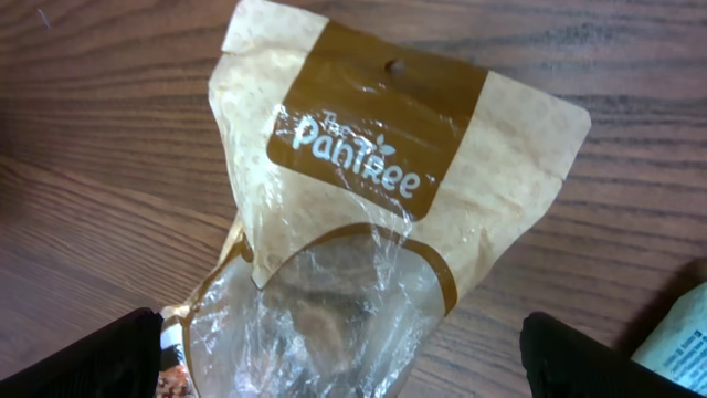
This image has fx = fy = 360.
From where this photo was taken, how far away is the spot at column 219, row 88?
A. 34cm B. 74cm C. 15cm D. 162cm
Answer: C. 15cm
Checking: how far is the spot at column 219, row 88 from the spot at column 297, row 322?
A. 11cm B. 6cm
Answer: A. 11cm
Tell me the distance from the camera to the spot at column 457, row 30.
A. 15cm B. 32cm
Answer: A. 15cm
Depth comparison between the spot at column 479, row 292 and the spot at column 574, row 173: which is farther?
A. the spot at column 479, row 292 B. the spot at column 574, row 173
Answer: A. the spot at column 479, row 292
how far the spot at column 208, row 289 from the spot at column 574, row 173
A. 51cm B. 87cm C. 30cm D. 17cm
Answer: D. 17cm
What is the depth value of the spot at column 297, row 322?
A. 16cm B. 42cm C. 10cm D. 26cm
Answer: A. 16cm
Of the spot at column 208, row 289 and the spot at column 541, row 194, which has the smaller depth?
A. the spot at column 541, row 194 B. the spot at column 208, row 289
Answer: A. the spot at column 541, row 194
